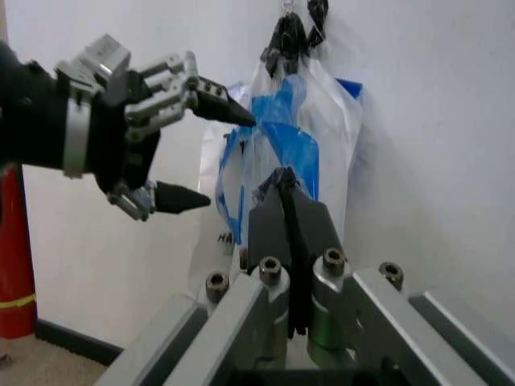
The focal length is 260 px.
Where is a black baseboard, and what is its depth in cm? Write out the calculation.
Location: (100, 351)
Opposite edges: (73, 351), (80, 333)
Span in the image = √((80 − 73)² + (351 − 333)²) = 19 px
Physical span ≈ 5.3 cm
Distance = focal length × physical span / span in the image = 260 × 5.3 / 19 = 72.5 cm
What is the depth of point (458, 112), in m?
0.398
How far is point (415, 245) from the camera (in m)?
0.435
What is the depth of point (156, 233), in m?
0.617
